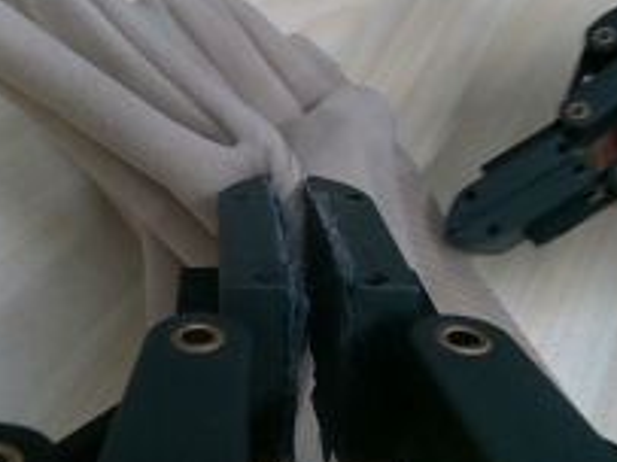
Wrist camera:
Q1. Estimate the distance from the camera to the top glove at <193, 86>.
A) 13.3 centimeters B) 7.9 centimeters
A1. A) 13.3 centimeters

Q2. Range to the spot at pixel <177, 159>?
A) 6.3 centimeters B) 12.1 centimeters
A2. B) 12.1 centimeters

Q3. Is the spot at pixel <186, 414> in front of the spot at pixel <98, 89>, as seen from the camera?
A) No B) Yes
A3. B) Yes

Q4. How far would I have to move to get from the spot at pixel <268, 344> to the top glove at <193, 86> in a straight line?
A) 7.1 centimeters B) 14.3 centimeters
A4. A) 7.1 centimeters

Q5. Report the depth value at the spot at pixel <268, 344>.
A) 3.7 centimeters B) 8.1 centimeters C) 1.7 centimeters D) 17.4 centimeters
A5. B) 8.1 centimeters

